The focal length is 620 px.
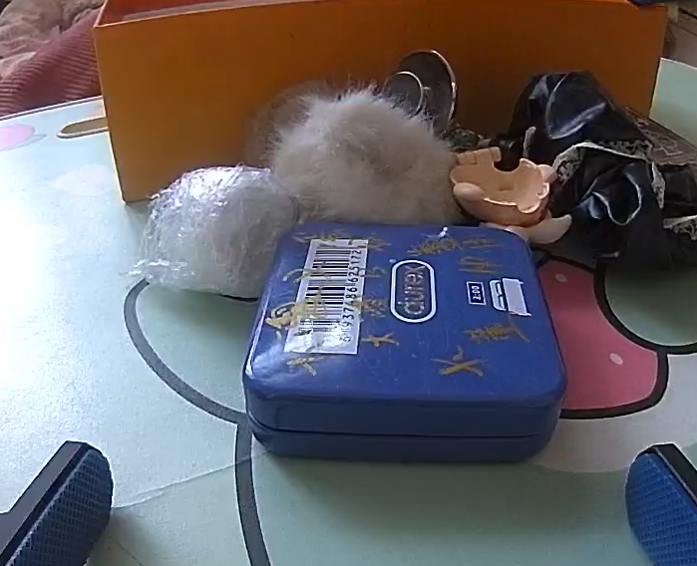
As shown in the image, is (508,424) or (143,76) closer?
(508,424)

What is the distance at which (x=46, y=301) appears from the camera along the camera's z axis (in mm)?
169

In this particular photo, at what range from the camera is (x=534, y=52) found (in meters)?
0.216

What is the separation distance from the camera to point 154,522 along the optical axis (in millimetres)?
113

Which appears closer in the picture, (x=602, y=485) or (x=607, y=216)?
(x=602, y=485)

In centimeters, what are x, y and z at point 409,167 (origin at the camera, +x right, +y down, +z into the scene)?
(1.7, -3.2, 17.0)

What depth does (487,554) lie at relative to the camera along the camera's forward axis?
0.359ft

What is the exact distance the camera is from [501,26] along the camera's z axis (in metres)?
0.207

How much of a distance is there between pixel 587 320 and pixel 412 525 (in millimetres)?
83

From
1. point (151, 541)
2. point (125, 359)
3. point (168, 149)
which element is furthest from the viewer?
point (168, 149)

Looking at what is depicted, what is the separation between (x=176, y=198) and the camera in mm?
165

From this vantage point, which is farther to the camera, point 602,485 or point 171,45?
point 171,45

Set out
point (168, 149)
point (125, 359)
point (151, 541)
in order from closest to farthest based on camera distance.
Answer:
point (151, 541) → point (125, 359) → point (168, 149)

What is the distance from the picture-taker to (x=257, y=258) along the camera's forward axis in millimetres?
161

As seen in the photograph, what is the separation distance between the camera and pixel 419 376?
11.7 centimetres

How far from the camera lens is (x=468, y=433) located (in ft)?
0.392

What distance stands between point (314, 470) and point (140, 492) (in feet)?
0.122

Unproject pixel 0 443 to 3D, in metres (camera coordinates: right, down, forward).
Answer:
(-0.083, 0.039, 0.126)

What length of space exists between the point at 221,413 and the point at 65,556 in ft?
0.181

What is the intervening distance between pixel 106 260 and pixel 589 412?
0.488 feet

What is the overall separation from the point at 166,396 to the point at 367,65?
0.432 feet

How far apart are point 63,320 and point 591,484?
0.473 feet

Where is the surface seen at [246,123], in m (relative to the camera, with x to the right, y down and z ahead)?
(-0.036, -0.056, 0.209)
